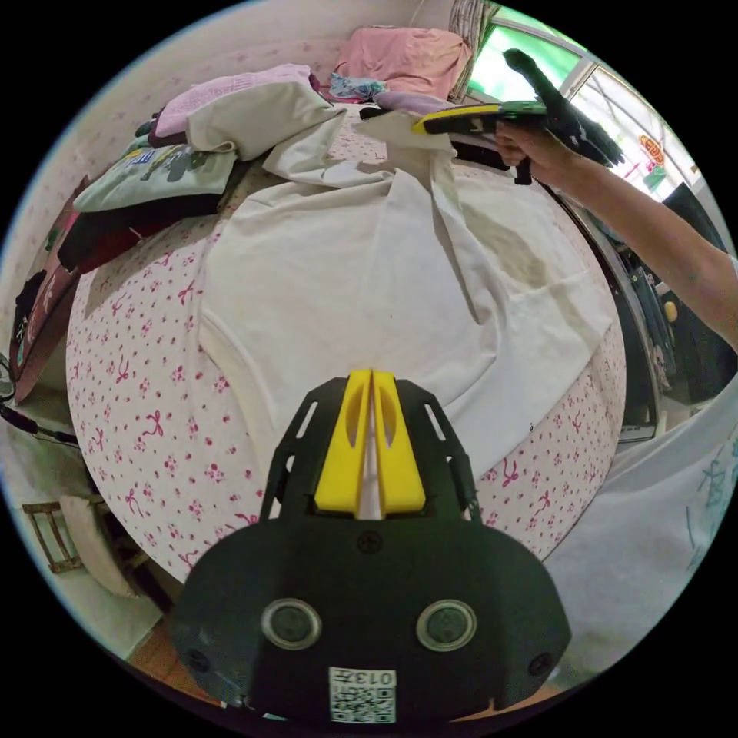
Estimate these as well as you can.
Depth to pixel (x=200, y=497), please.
Roughly 0.13 m

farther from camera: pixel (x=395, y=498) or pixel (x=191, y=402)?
Pixel (x=191, y=402)

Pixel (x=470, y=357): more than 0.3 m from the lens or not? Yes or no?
No

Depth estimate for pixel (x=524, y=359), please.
Roughly 0.20 m

